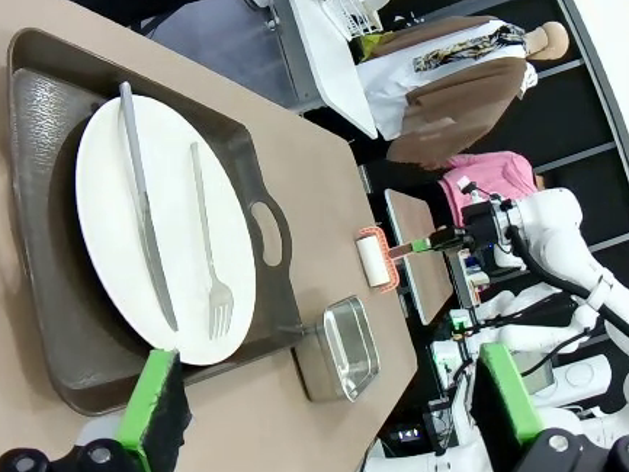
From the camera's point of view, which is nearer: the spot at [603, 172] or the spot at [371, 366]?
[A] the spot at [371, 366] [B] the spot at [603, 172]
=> A
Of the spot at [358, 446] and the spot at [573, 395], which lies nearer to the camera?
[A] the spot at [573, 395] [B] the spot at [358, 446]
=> B
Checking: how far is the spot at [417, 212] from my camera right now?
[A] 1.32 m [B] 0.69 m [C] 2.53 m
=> C
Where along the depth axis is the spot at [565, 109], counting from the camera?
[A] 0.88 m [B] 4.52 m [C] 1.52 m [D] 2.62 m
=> B
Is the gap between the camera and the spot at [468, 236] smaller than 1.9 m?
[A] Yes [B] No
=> A
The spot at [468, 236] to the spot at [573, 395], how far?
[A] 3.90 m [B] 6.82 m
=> A
